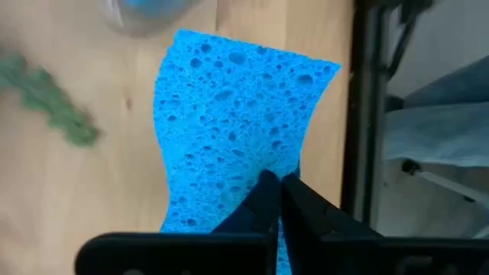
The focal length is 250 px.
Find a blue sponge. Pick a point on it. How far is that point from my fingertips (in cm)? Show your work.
Where the fingertips would meet: pixel (269, 183), depth ≈ 11.0 cm
Blue sponge: pixel (238, 88), depth ≈ 10.7 cm
Ahead = object depth − fingertip depth = 10.7 − 11.0 = -0.3 cm
Right of the fingertips ≈ -1.4 cm
Down from the fingertips ≈ -4.1 cm
Distance = √(ahead² + right² + down²) = √((-0.3)² + (-1.4)² + (-4.1)²) = 4.3 cm
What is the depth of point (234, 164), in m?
0.112
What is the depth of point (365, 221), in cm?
16.6
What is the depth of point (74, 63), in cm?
14.3
